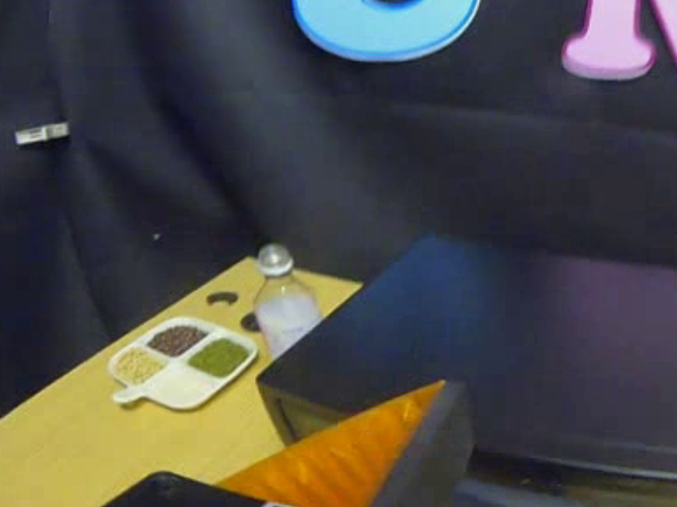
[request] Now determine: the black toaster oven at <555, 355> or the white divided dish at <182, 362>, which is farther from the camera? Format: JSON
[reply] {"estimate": "white divided dish"}
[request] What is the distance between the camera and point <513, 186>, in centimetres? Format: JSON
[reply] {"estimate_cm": 71.2}
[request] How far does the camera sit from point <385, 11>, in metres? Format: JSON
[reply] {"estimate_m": 0.686}
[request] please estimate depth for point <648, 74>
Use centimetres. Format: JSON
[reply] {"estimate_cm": 56.9}
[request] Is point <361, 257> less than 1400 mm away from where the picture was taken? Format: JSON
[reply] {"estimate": true}
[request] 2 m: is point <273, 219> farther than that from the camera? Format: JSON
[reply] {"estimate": false}
